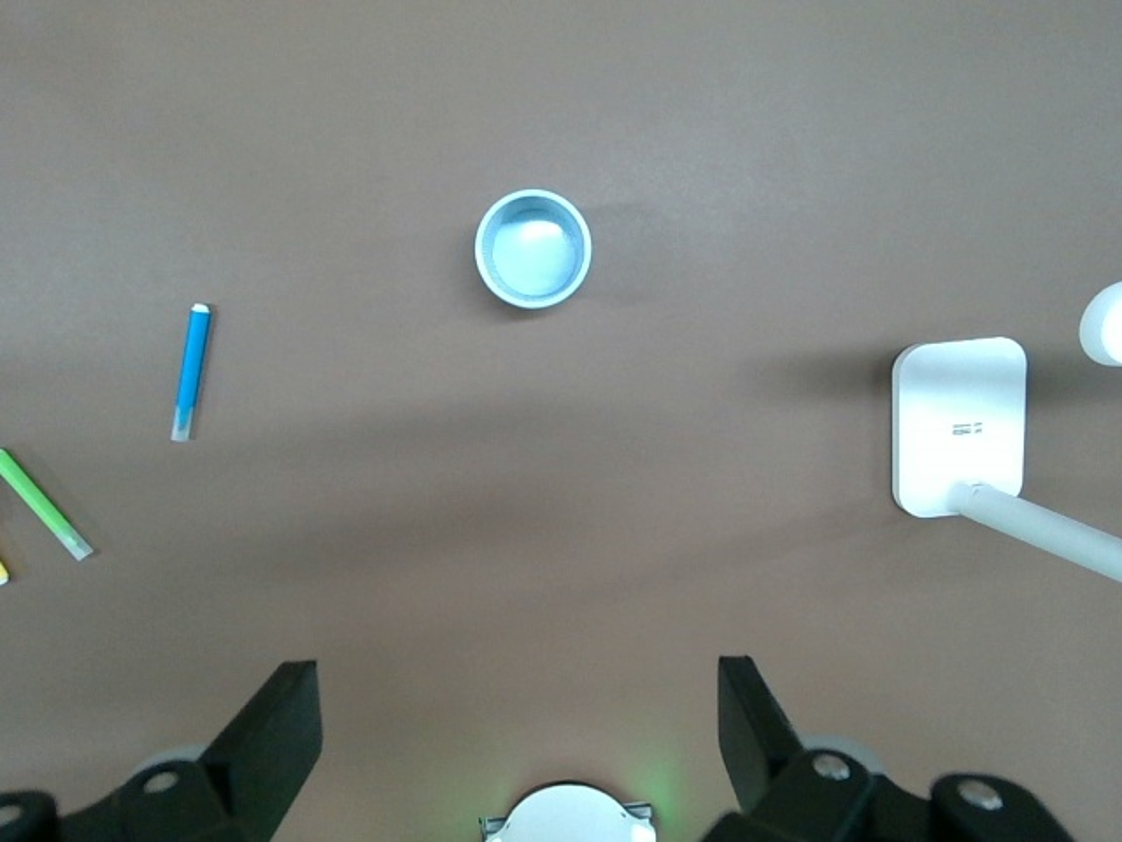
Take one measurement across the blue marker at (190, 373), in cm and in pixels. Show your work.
Physical size ≈ 13.5 cm
Edge pixels: (180, 440), (202, 303)
Size in the image = √((202 − 180)² + (440 − 303)²) = 139 px
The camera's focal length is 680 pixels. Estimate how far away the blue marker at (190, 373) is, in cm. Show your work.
Distance from the camera = focal length × physical size ÷ size in the image = 680 × 13.5 ÷ 139 = 66.0 cm
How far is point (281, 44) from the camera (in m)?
0.588
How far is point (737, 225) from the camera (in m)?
0.614
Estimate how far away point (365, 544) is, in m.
0.676
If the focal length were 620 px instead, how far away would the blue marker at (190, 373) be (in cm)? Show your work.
Distance from the camera = focal length × physical size ÷ size in the image = 620 × 13.5 ÷ 139 = 60.2 cm
